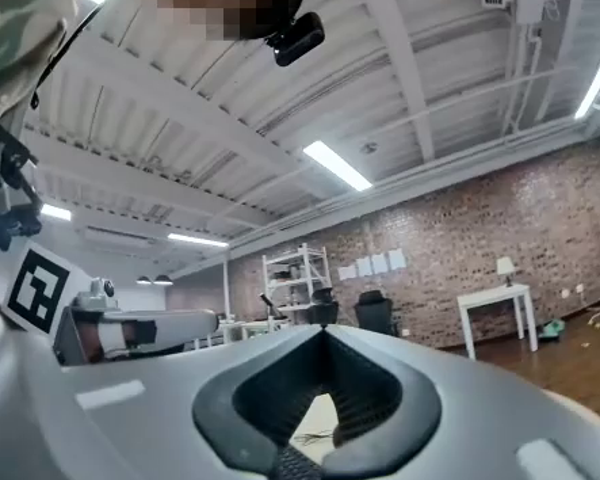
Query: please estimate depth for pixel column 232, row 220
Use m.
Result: Approximately 3.627 meters
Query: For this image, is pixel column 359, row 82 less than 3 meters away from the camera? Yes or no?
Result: Yes
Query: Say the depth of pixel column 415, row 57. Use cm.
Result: Approximately 120.4 centimeters
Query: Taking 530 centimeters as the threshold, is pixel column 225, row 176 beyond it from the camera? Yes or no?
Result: No
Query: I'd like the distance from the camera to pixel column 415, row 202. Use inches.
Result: Approximately 108.2 inches
